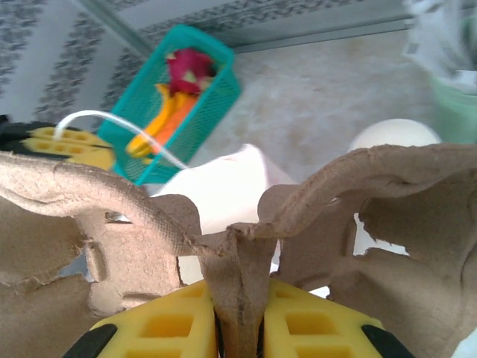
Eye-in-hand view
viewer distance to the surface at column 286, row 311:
0.069 meters.
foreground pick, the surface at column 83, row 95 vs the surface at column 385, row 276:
The surface at column 385, row 276.
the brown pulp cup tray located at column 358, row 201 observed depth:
0.104 meters.
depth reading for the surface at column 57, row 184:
0.072 meters.
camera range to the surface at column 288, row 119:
0.578 meters.
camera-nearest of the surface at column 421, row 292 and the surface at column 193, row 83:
The surface at column 421, row 292.
